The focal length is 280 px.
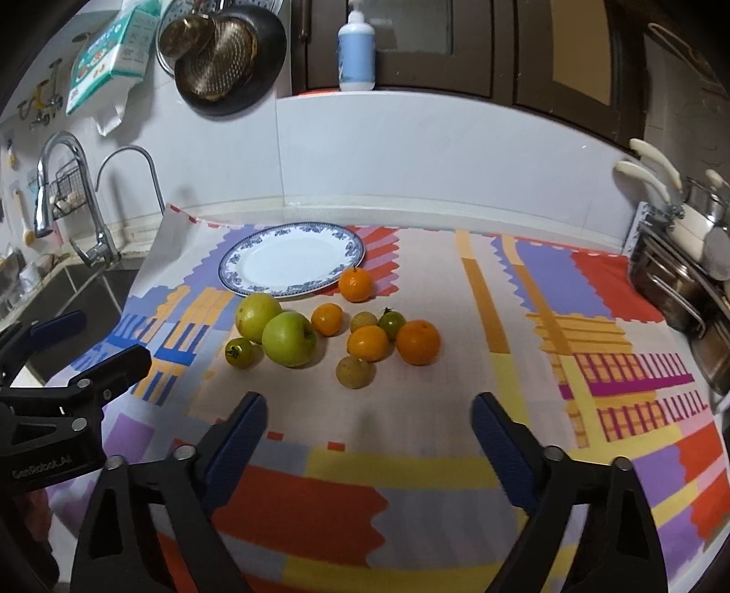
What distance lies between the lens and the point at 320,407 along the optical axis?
0.222 meters

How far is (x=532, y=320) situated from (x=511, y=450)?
0.930ft

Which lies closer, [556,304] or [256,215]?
[556,304]

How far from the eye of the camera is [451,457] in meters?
0.186

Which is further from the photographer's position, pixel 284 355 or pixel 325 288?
pixel 325 288

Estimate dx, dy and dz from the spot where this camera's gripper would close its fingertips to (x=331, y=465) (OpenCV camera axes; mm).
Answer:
(-29, 74, 54)

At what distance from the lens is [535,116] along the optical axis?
0.320 metres

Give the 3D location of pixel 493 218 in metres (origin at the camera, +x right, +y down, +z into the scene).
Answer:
(0.219, -0.168, 0.442)

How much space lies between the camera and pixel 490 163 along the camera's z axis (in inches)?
15.29

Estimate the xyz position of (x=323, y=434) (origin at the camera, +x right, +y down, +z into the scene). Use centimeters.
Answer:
(-3.6, 9.4, 20.3)

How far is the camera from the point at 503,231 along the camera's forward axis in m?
0.449

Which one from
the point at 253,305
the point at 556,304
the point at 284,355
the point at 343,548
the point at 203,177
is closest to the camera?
the point at 343,548

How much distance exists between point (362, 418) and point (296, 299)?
0.176 metres

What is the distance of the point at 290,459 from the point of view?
0.185 metres

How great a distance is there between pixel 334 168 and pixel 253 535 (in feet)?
1.623

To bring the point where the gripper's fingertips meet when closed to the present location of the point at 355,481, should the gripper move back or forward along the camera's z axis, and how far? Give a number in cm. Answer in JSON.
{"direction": "forward", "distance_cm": 4.5}

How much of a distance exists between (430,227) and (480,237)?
0.089 metres

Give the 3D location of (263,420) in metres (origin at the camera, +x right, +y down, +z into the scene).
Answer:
(-0.041, 0.042, 0.099)

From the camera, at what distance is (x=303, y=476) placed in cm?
17.5

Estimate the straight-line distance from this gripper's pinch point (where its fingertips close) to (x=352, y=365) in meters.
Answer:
0.102

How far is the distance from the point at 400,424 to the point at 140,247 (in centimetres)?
70.3

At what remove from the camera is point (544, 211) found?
0.423 m

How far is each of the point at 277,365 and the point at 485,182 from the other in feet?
1.395

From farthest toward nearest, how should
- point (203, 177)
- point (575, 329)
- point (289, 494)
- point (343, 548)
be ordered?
point (203, 177), point (575, 329), point (289, 494), point (343, 548)

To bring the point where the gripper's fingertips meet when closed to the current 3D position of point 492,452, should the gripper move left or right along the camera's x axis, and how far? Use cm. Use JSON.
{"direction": "right", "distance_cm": 4.2}

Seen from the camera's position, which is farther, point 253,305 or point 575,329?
point 575,329

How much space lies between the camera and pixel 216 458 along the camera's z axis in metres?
0.064
